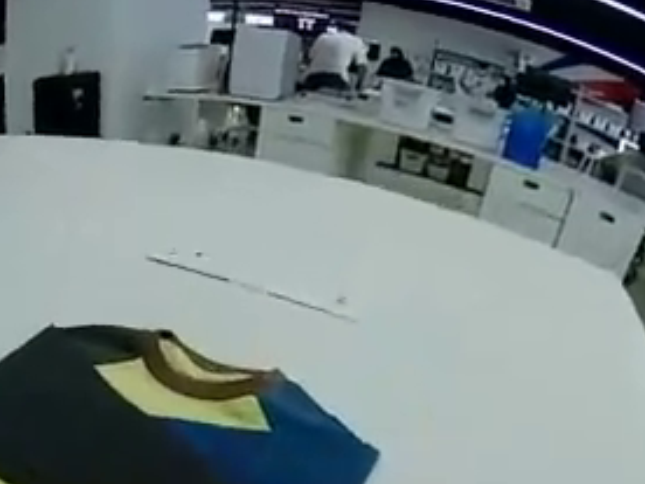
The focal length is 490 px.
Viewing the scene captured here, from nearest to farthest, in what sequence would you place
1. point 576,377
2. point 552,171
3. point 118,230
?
1. point 576,377
2. point 118,230
3. point 552,171

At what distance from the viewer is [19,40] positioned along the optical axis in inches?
105.41

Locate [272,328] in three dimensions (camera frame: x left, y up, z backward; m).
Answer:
(0.052, -0.090, -0.504)

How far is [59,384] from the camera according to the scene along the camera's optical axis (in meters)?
0.36

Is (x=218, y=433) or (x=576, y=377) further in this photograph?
(x=576, y=377)

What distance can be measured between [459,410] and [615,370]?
1.023ft

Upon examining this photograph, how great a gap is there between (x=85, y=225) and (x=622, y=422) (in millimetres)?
782

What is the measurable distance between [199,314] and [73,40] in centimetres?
284.7

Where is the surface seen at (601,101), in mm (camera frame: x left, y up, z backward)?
(-3496, 2063, -5467)

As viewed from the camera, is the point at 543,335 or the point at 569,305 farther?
the point at 569,305

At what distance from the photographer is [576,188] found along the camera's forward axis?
2.15 meters

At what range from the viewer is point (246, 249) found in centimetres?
68.4

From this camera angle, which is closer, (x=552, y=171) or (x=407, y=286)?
(x=407, y=286)

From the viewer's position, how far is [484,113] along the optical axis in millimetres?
2315

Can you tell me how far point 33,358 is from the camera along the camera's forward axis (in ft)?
1.26

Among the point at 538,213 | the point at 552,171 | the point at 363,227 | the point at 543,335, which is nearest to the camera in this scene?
the point at 543,335

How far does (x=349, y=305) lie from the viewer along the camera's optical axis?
581 millimetres

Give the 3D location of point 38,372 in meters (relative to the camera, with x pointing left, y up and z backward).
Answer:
(0.247, -0.100, -0.366)

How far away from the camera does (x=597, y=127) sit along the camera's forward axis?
18.162 ft

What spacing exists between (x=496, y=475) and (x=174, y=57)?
2701 millimetres

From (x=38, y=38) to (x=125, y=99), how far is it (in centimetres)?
79.2

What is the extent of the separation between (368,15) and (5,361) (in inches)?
275.50

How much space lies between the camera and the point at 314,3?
6402 mm
